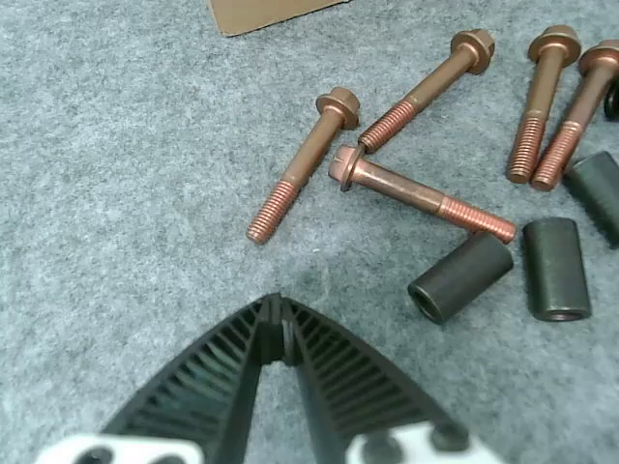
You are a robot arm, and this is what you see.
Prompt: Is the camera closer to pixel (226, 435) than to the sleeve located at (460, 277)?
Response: yes

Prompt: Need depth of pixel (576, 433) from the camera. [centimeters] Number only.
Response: 14.3

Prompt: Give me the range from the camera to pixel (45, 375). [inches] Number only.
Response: 6.4

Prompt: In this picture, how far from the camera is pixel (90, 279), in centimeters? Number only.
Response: 17.6

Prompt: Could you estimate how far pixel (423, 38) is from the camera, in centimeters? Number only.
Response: 21.3

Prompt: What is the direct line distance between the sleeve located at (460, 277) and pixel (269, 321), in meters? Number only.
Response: 0.071

